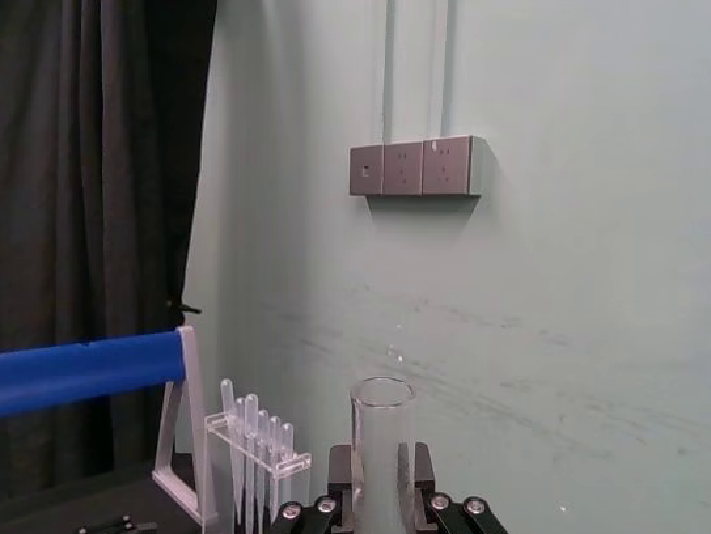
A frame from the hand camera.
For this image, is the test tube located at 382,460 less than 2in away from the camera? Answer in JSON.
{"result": false}
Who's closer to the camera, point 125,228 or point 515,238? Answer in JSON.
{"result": "point 515,238"}
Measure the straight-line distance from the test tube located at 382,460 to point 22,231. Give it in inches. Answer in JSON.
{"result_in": 46.9}
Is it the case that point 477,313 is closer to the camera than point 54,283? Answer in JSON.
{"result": true}
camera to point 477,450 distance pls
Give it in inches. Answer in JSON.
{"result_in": 31.9}
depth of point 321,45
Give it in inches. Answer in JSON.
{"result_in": 42.2}
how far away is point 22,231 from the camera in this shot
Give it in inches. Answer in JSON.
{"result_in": 42.7}
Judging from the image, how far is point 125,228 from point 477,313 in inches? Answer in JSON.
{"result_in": 25.9}
